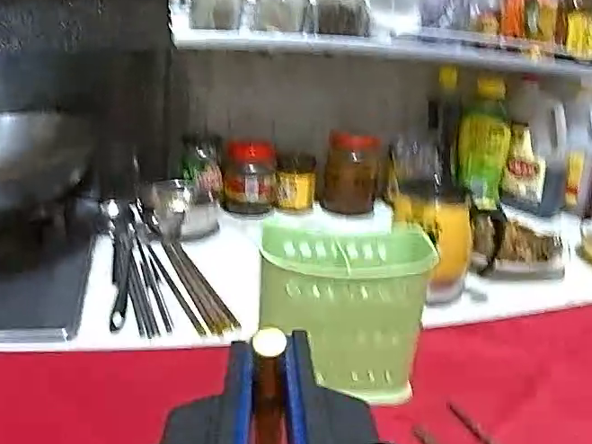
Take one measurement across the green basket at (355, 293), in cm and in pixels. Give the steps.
Actual span ≈ 12.9 cm
Opposite edges: (260, 312), (421, 314)
Span in the image = √((421 - 260)² + (314 - 312)²) = 161 px
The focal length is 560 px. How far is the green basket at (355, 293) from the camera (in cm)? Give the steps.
Distance from the camera = focal length · actual span / span in the image = 560 · 12.9 / 161 = 44.9 cm
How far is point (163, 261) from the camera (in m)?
0.714
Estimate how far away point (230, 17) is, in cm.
76.0
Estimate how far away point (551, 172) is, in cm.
91.4
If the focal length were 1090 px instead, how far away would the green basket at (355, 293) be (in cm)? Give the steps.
Distance from the camera = focal length · actual span / span in the image = 1090 · 12.9 / 161 = 87.3 cm
